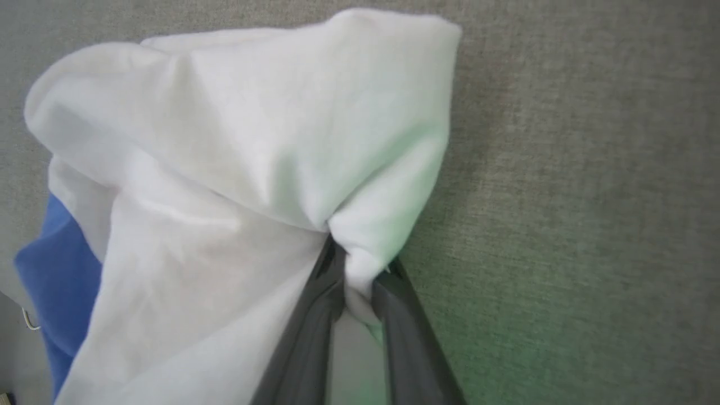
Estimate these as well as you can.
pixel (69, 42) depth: 174 mm
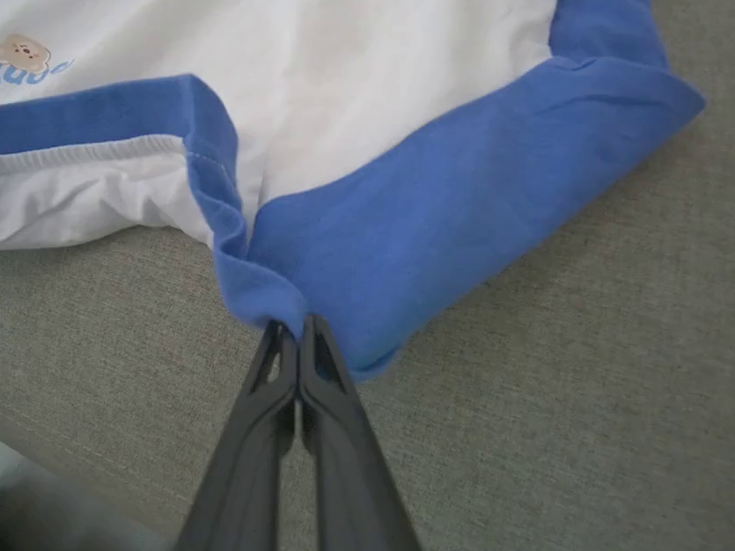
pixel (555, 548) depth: 136 mm
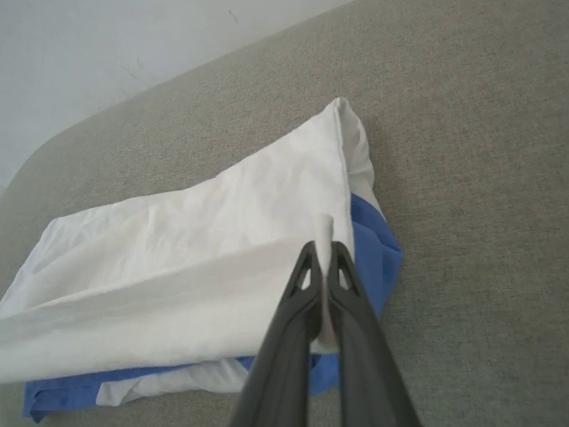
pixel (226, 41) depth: 582 mm
